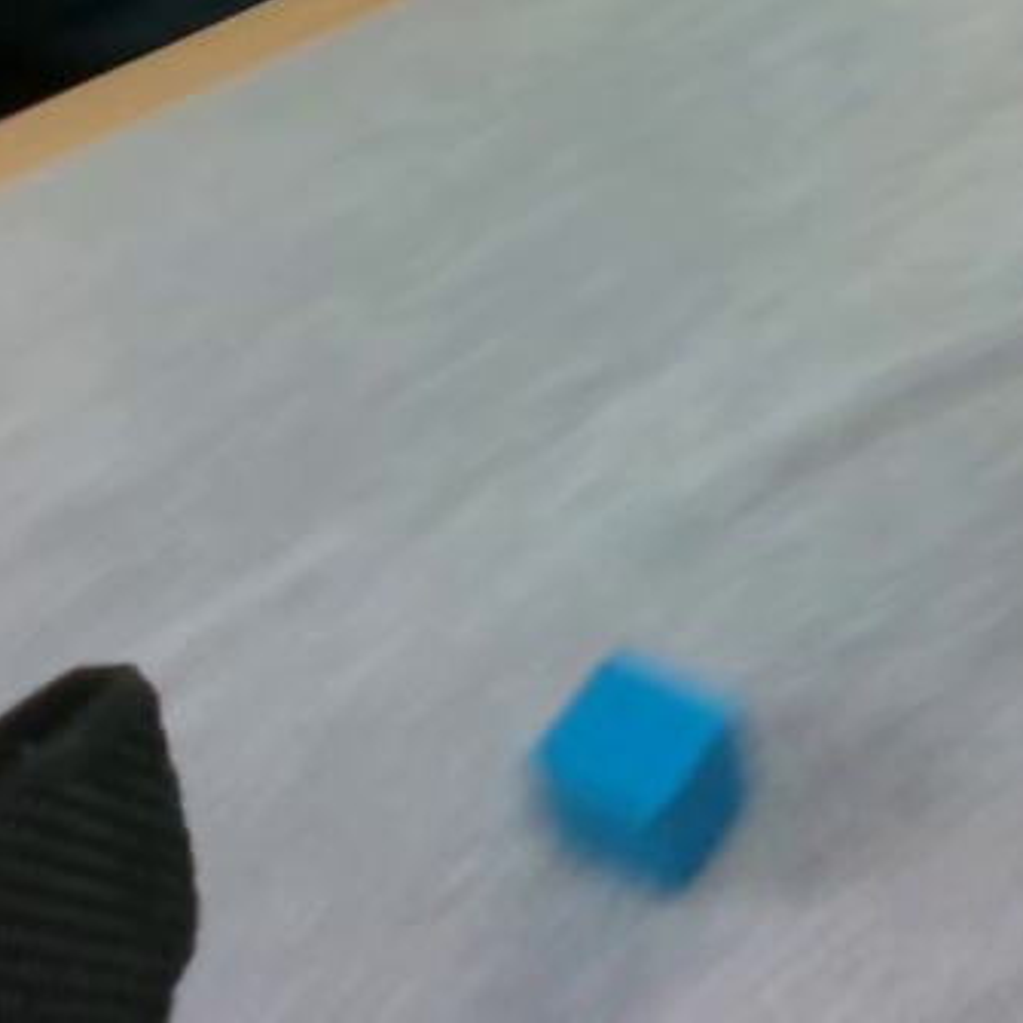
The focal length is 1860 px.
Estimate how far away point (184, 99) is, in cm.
71.9
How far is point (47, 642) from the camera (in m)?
0.529
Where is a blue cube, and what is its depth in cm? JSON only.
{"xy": [642, 764], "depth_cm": 42.7}
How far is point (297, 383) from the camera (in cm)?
60.1
